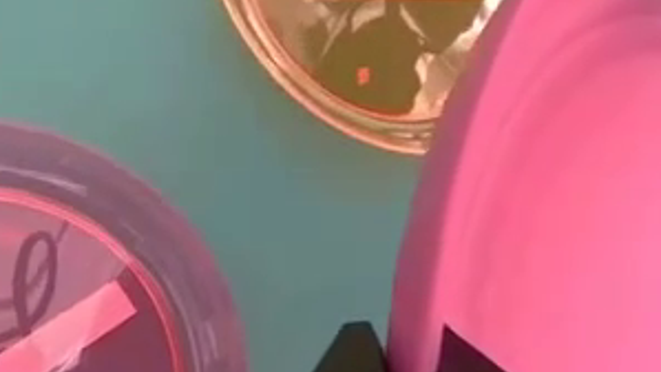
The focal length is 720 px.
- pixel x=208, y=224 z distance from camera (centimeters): 24
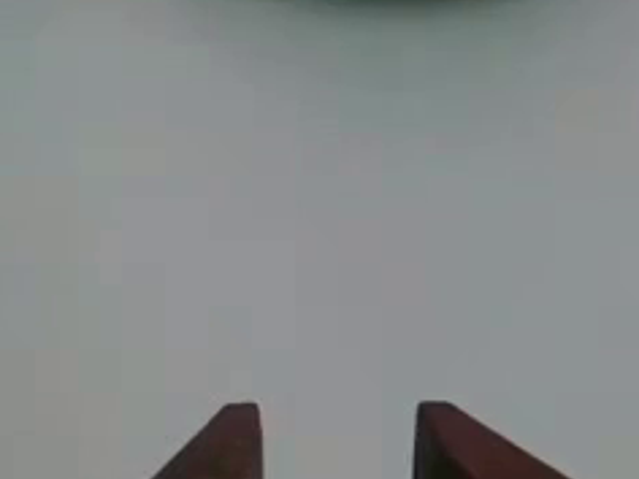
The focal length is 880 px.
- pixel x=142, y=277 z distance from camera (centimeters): 26
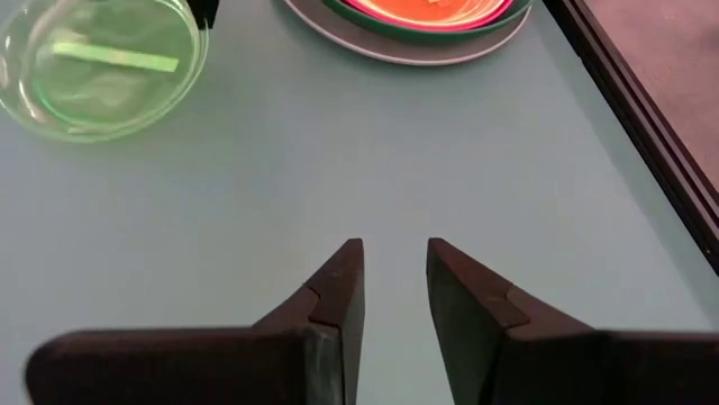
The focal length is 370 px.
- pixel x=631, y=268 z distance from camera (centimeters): 27
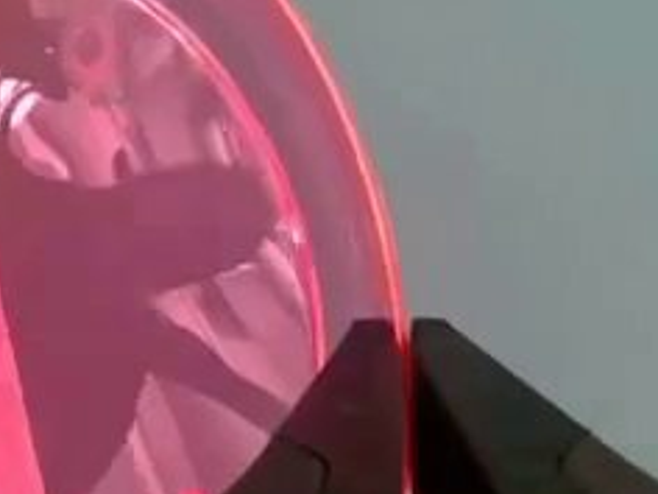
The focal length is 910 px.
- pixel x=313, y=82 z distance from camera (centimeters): 18
